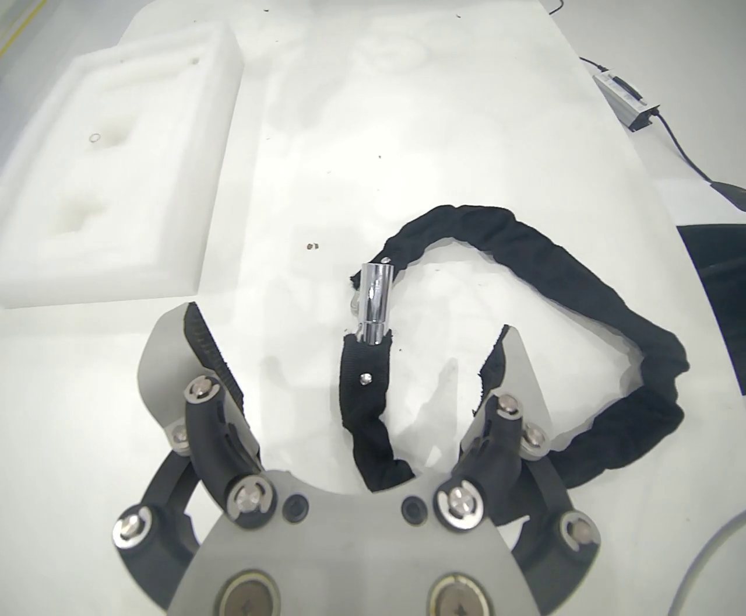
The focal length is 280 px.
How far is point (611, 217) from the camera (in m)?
0.208
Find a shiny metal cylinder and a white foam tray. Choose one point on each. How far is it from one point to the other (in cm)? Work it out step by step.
Shiny metal cylinder: at (376, 276), depth ~ 16.3 cm
White foam tray: at (109, 178), depth ~ 22.3 cm
Difference across the image ~ 24.0 cm
Depth difference = 22.3 - 16.3 = 6.0 cm
Straight-line distance = sqrt(difference across the image**2 + depth difference**2) = sqrt(24.0**2 + 6.0**2) = 24.7 cm
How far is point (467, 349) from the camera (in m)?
0.183
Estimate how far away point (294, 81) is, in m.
0.292
